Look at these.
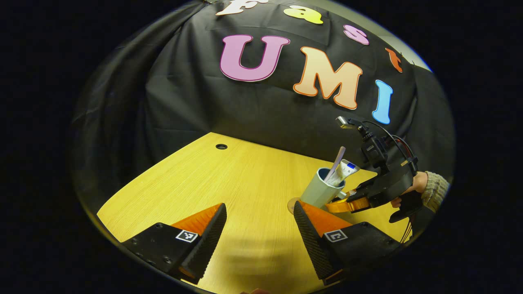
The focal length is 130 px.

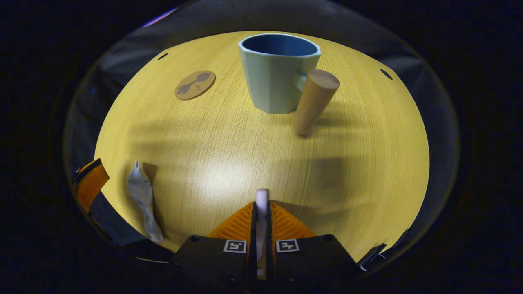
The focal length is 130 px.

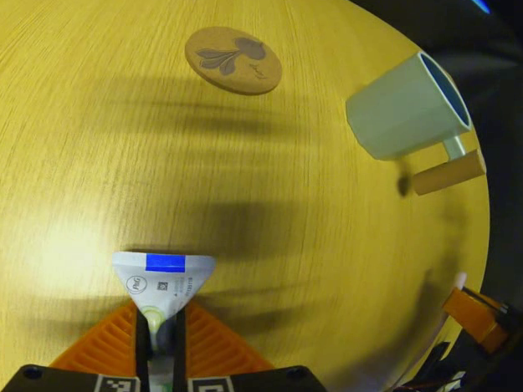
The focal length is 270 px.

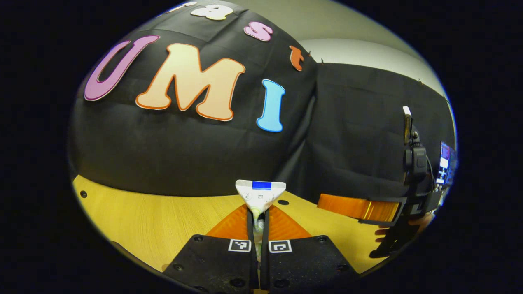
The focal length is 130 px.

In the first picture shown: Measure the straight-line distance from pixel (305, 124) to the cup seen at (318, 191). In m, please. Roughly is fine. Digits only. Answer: 0.43
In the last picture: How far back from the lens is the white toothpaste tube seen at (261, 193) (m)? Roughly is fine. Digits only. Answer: 0.13
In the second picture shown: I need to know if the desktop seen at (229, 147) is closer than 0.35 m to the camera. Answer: Yes.
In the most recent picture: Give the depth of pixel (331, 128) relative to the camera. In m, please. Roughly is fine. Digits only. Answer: 0.77
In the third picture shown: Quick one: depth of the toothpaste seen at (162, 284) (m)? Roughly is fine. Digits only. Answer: 0.11
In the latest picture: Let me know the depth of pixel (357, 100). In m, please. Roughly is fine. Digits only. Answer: 0.66
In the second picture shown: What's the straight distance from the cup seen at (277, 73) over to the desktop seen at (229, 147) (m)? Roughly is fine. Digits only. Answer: 0.11
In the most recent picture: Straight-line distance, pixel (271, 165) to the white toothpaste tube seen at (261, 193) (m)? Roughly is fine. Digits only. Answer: 0.58
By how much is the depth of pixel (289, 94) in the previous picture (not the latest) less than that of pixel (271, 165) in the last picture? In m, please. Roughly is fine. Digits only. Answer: 0.50
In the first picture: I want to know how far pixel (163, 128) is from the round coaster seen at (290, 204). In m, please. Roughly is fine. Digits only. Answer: 0.77
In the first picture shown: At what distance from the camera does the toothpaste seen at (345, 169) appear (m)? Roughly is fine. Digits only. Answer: 0.25
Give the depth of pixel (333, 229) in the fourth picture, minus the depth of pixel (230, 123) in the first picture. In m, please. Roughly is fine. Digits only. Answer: -0.35
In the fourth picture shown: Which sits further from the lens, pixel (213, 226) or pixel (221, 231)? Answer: pixel (213, 226)
